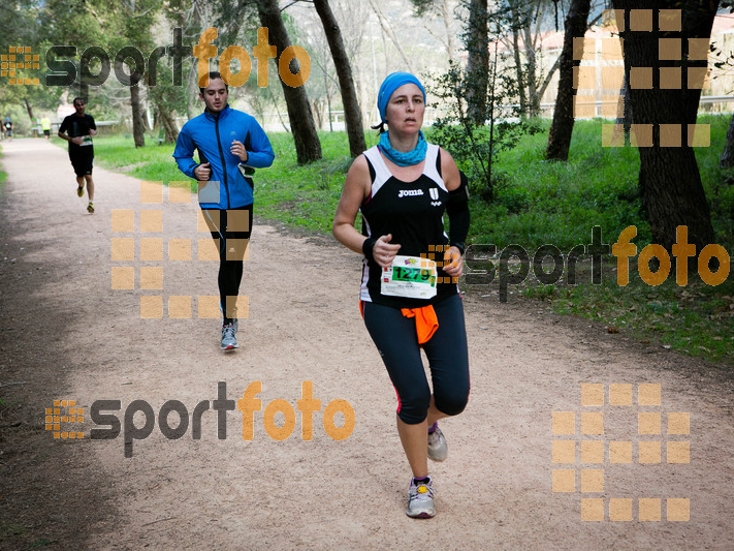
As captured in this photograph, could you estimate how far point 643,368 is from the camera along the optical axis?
618 centimetres

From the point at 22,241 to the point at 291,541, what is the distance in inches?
456

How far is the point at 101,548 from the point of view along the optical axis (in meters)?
3.72

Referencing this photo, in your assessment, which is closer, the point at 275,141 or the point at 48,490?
the point at 48,490

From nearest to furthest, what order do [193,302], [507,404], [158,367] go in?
1. [507,404]
2. [158,367]
3. [193,302]

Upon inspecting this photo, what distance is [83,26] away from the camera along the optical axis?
3623 centimetres

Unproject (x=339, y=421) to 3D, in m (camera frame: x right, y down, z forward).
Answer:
(-0.20, 1.05, 5.23)

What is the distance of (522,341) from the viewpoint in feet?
23.1

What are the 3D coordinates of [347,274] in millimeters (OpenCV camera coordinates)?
(-270, -14, 10047)

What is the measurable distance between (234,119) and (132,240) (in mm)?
7069

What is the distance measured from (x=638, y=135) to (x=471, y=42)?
4076 mm

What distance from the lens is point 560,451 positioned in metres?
4.60

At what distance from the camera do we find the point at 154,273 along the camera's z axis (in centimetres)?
1025

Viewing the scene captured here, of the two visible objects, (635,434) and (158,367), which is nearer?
(635,434)

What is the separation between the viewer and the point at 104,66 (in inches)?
1661

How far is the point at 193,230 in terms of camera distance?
44.3 ft

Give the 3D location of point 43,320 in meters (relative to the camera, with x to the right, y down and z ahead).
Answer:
(-3.62, 0.51, 8.16)

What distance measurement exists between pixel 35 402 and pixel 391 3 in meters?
68.5

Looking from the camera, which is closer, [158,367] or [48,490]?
[48,490]

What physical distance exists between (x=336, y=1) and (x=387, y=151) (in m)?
49.5

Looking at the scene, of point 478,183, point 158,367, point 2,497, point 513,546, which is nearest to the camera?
point 513,546

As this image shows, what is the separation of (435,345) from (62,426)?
311cm

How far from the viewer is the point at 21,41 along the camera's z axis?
37513 millimetres
